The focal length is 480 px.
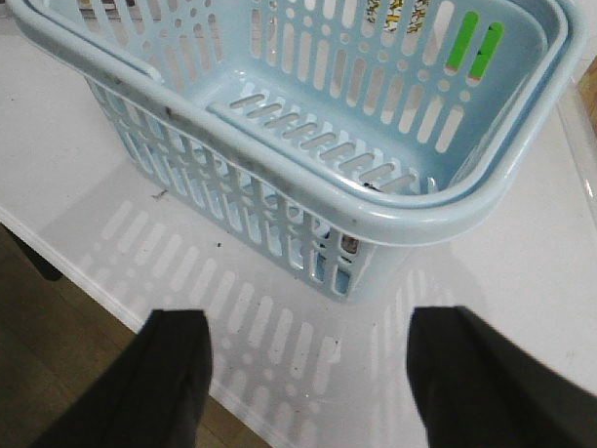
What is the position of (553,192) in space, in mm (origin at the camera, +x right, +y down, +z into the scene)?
(238, -29, 451)

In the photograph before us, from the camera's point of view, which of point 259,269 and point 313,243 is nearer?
point 313,243

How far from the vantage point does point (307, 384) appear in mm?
354

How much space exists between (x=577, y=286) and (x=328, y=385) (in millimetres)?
225

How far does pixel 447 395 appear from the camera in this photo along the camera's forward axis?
84 millimetres

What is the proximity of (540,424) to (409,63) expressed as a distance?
357 mm

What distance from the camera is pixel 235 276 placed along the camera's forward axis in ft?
1.291

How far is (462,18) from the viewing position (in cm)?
33.8

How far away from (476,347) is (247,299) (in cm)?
30.1

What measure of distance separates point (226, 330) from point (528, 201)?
0.295 m

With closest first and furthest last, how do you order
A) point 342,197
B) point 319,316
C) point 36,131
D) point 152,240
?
point 342,197
point 319,316
point 152,240
point 36,131

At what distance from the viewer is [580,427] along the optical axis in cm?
6.8

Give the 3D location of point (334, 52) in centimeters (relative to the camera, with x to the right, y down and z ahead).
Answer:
(3.2, -15.2, 42.4)

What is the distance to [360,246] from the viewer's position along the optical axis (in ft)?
0.906

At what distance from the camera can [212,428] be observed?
3.401 ft

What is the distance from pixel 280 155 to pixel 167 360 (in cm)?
14.2

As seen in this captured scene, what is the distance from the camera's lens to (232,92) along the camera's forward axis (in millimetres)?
491

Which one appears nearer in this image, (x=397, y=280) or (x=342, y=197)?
(x=342, y=197)

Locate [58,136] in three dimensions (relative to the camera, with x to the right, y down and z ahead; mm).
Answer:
(-230, -84, 461)

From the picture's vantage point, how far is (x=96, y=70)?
0.259 meters

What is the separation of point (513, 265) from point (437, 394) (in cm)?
35.5

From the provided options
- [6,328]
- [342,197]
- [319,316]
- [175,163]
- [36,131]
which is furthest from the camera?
[6,328]

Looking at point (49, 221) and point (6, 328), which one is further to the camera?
point (6, 328)
